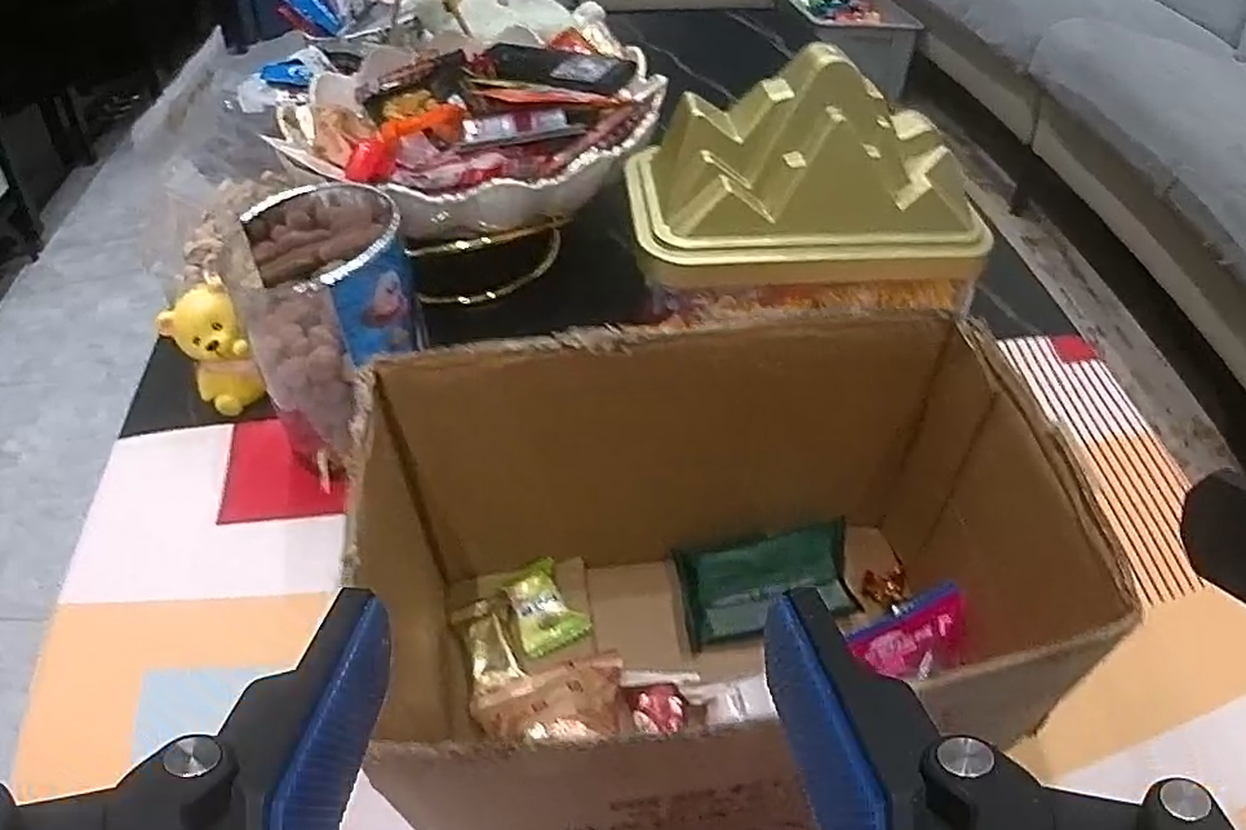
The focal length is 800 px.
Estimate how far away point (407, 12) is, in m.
0.820
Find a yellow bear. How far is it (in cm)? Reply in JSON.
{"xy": [202, 324], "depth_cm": 44.8}
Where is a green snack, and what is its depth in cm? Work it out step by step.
Position in the image: (732, 581)
Edges: (683, 600), (843, 568)
Size in the image = sqrt((843 - 683)^2 + (600 - 568)^2) = 163 px
Real size ≈ 7.5 cm
Depth = focal length * real size / size in the image = 800 * 7.5 / 163 = 36.8 cm
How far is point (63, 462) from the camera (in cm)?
102.4
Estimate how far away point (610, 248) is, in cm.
59.2
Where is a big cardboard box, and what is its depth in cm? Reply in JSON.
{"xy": [611, 447], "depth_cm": 32.0}
